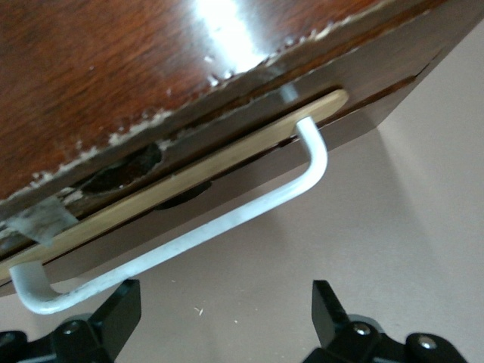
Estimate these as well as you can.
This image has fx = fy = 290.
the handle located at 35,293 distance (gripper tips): 3.7 in
